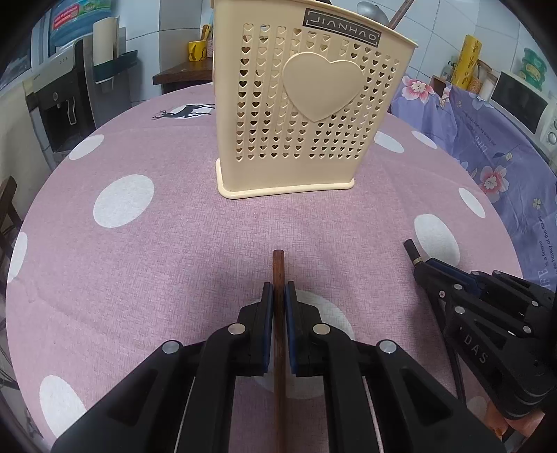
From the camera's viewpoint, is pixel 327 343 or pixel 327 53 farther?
pixel 327 53

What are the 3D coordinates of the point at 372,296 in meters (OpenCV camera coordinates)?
(0.066, 0.043, 0.135)

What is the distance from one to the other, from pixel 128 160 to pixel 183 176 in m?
0.09

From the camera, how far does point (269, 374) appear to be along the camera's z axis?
0.10 metres

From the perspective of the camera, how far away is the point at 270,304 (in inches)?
3.71

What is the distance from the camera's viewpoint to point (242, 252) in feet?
0.47

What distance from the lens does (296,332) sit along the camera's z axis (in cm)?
7.6

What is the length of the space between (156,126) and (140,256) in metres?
0.22

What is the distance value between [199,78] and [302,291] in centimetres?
73.2

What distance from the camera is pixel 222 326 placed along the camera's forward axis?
112 mm

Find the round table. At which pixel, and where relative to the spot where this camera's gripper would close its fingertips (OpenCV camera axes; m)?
(139,244), offset (-0.104, -0.027, 0.004)

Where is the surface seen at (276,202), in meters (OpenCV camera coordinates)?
(-0.002, -0.026, 0.176)

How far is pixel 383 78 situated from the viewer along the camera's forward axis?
0.349ft

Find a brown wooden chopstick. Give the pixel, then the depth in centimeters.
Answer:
(278, 268), 13.5 centimeters

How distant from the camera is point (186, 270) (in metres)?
0.13

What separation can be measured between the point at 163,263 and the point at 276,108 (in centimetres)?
12.6

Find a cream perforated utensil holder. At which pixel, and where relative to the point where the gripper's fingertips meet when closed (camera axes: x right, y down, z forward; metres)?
(299,112), offset (0.014, -0.115, -0.007)

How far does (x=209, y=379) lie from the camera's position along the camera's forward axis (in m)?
0.05

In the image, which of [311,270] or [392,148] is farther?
[392,148]

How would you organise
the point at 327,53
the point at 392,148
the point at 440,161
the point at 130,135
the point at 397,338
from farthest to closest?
1. the point at 440,161
2. the point at 392,148
3. the point at 130,135
4. the point at 397,338
5. the point at 327,53

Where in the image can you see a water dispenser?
[62,105]
